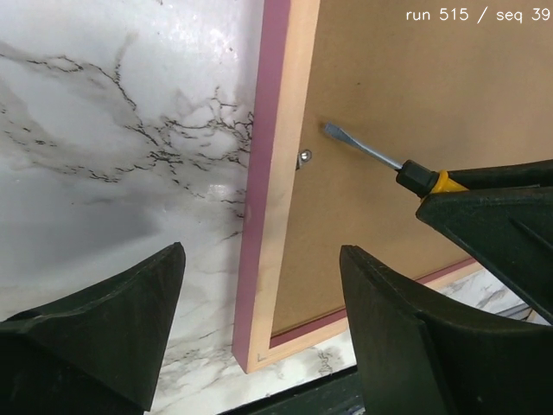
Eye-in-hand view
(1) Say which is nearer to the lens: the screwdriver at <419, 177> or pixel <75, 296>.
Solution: pixel <75, 296>
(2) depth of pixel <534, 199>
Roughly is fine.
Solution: 136mm
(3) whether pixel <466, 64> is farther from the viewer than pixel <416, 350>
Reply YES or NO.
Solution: YES
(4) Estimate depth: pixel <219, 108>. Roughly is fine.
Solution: 155mm
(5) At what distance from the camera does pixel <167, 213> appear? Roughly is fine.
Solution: 160mm
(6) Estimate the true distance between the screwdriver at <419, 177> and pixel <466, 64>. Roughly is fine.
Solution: 127mm
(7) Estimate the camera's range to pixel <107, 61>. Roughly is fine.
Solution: 123mm
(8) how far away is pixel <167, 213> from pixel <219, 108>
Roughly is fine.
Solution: 54mm
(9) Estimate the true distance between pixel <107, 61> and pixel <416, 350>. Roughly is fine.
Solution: 136mm
